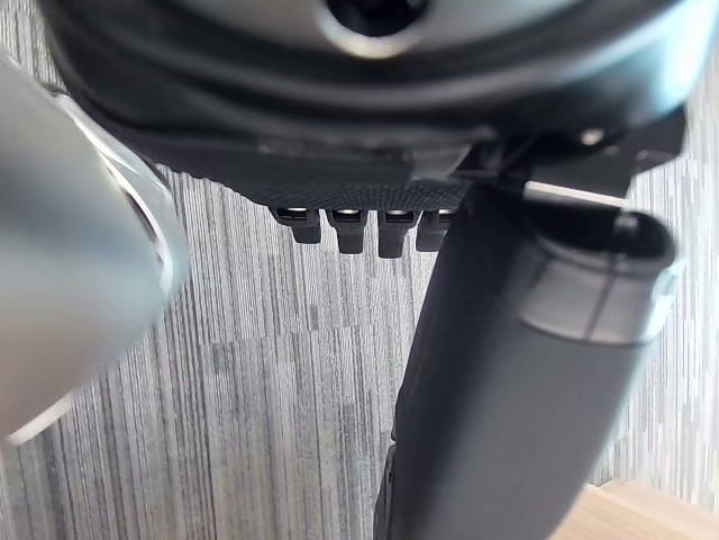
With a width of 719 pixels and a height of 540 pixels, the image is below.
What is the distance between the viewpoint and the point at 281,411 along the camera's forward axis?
60.1 cm

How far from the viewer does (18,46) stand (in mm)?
429

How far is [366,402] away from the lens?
67.6 cm

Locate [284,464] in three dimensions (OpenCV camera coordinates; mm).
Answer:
(-158, 317, 605)

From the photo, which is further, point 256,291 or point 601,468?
point 601,468

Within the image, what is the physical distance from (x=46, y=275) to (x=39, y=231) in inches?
0.82

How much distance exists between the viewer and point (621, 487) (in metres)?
1.03

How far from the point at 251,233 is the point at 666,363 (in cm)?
151.0

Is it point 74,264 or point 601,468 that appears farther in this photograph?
point 601,468

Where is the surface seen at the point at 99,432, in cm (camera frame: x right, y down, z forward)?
(-39.5, 21.0, 48.3)

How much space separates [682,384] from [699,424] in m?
0.28

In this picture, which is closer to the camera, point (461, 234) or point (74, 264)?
point (461, 234)

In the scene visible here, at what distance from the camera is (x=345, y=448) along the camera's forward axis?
2.153ft

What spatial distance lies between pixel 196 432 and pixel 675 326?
161.5 cm

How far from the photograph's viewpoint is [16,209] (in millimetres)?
143

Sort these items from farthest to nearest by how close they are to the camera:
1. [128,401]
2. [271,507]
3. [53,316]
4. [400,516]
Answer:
[271,507], [128,401], [53,316], [400,516]

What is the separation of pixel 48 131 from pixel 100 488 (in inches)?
21.23

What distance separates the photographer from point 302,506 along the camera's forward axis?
61.9 centimetres

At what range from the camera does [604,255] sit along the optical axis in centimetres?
3.7

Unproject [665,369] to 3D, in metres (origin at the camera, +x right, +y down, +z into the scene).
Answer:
(1.087, 0.304, 1.235)

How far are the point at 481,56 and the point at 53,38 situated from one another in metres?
0.05

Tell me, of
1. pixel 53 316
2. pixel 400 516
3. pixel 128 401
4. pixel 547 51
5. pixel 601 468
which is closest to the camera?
pixel 547 51

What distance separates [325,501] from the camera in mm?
639
